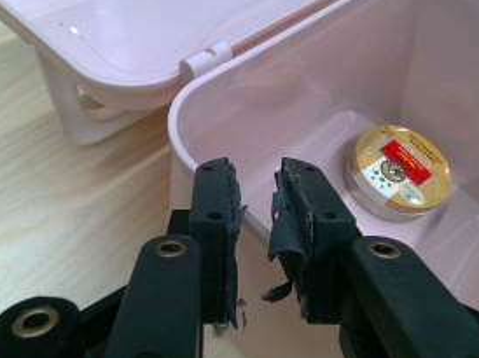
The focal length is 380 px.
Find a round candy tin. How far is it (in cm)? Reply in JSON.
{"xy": [397, 172], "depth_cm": 25.9}
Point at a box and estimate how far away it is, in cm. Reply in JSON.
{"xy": [430, 55], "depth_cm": 25.2}
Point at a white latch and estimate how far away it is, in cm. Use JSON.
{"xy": [217, 55], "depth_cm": 14.0}
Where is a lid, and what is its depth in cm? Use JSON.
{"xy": [116, 18], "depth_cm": 20.4}
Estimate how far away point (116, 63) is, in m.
0.180
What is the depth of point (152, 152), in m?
0.268
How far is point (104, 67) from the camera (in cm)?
17.0
